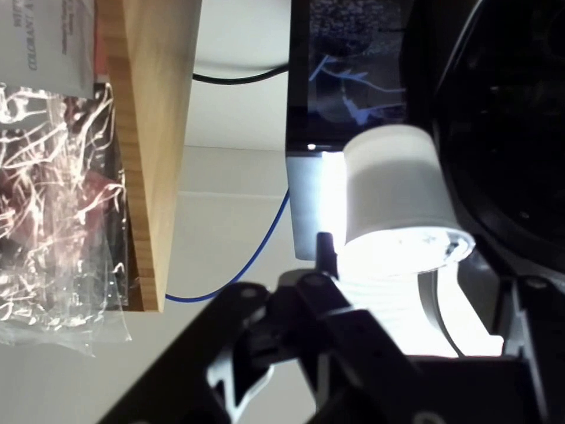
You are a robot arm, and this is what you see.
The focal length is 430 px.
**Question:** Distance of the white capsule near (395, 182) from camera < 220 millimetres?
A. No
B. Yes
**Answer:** B. Yes

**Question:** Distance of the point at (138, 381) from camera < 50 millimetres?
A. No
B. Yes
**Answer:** A. No

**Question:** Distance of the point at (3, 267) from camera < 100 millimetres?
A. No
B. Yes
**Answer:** A. No

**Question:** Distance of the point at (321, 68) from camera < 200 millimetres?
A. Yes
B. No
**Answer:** B. No

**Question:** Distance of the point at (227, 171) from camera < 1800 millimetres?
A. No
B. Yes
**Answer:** B. Yes

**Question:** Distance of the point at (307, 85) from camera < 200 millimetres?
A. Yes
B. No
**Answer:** B. No

